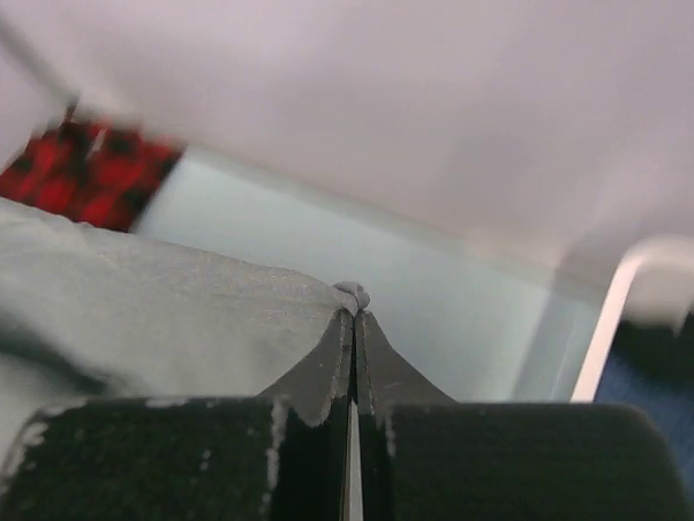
Prompt: How far away from the viewer does the point at (129, 137) sit?
Options: 71.1 cm | 146.4 cm
Response: 71.1 cm

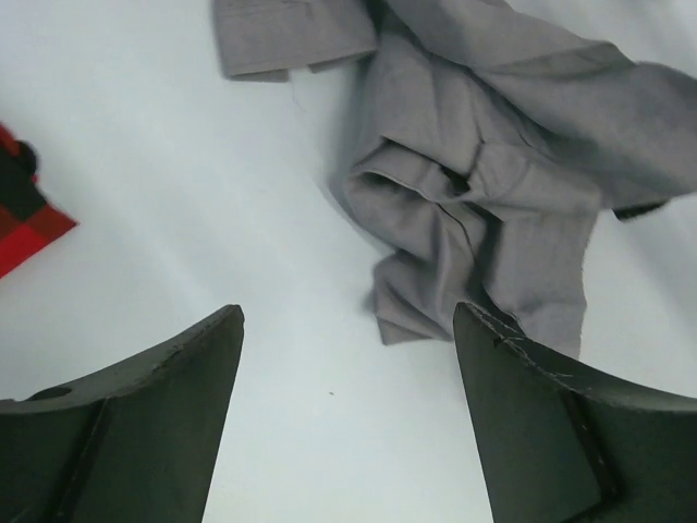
Prompt: How far away from the viewer does the point at (147, 413) sit?
Options: 3.9 cm | 8.1 cm
Response: 8.1 cm

